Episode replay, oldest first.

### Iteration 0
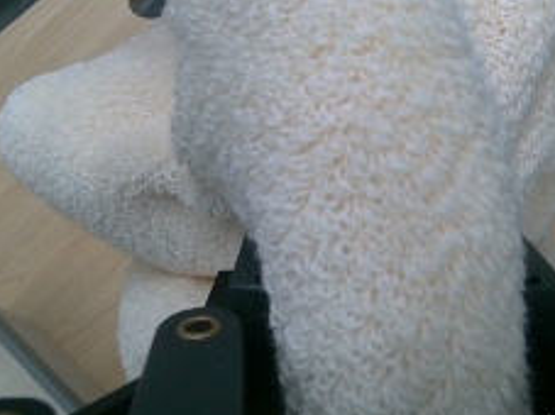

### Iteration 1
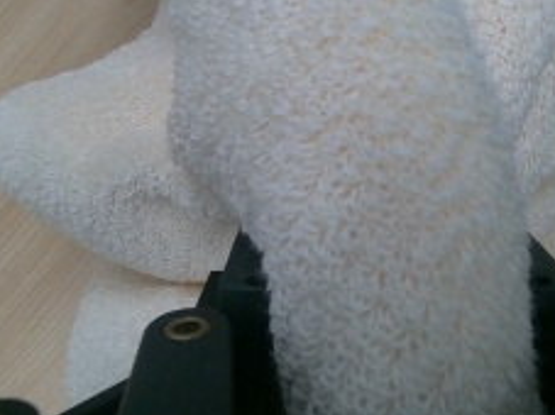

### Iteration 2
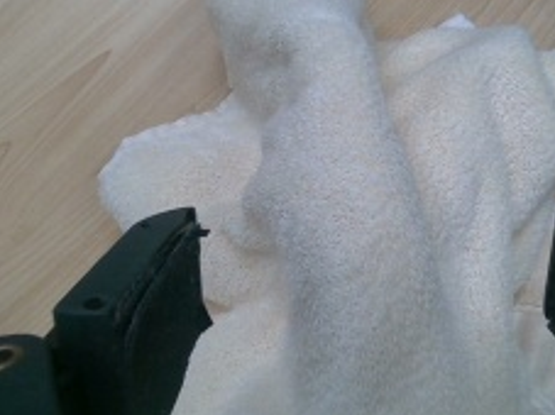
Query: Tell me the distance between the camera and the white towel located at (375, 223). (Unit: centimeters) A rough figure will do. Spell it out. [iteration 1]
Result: six centimetres
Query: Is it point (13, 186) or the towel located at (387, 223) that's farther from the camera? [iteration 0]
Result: point (13, 186)
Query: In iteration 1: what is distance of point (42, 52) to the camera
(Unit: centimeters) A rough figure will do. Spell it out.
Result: twenty-three centimetres
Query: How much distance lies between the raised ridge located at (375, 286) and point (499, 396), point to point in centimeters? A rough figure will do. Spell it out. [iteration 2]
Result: six centimetres
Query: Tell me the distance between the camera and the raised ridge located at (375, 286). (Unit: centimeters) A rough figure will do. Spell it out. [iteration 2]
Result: eighteen centimetres
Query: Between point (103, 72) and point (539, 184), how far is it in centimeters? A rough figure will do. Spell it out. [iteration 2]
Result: twenty-three centimetres
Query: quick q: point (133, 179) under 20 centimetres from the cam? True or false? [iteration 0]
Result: true
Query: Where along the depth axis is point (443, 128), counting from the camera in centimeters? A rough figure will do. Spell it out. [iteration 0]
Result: six centimetres
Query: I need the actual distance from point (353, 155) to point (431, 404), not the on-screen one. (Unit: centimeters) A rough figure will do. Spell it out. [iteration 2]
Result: nine centimetres
